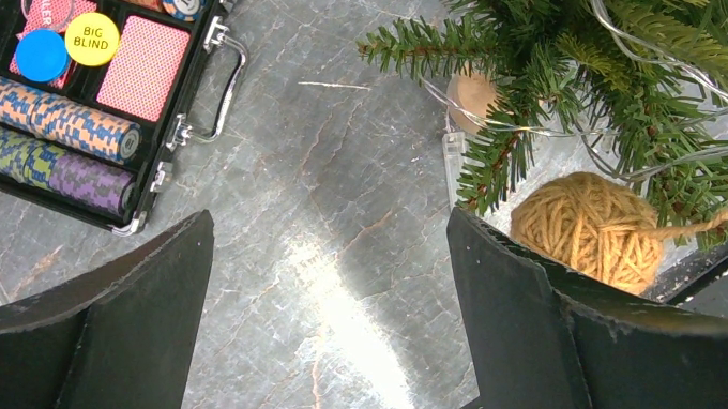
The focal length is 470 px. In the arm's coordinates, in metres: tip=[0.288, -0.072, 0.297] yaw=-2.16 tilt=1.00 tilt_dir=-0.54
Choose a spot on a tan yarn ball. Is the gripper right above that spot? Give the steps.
Tan yarn ball: pixel (584, 220)
Spot straight below the gripper: (355, 219)
Gap right in the picture ≈ 0.091 m
Gap up in the picture ≈ -0.001 m
Picture right, in the arm's axes = (cos(yaw), sin(yaw)) = (cos(-2.16), sin(-2.16)) = (-0.556, -0.831)
Picture up, in the arm's axes = (-sin(yaw), cos(yaw)) = (0.831, -0.556)
Move = gap right × picture right + gap up × picture up = 0.091 × (-0.556, -0.831) + (-0.001) × (0.831, -0.556) = (-0.051, -0.075) m
New position = tip + move = (0.288, -0.072) + (-0.051, -0.075) = (0.237, -0.147) m
Length of the move = √((-0.051)² + (-0.075)²) = 0.091 m
Lined up (within 0.02 m)? 0.091 ≥ 0.02, so no
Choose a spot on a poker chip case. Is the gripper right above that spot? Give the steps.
Poker chip case: pixel (70, 141)
Spot straight below the gripper: (355, 219)
Gap right in the picture ≈ -0.251 m
Gap up in the picture ≈ 0.067 m
Picture right, in the arm's axes = (cos(yaw), sin(yaw)) = (cos(-2.16), sin(-2.16)) = (-0.556, -0.831)
Picture up, in the arm's axes = (-sin(yaw), cos(yaw)) = (0.831, -0.556)
Move = gap right × picture right + gap up × picture up = -0.251 × (-0.556, -0.831) + 0.067 × (0.831, -0.556) = (0.195, 0.171) m
New position = tip + move = (0.288, -0.072) + (0.195, 0.171) = (0.483, 0.099) m
Length of the move = √(0.195² + 0.171²) = 0.259 m
Lined up (within 0.02 m)? 0.259 ≥ 0.02, so no
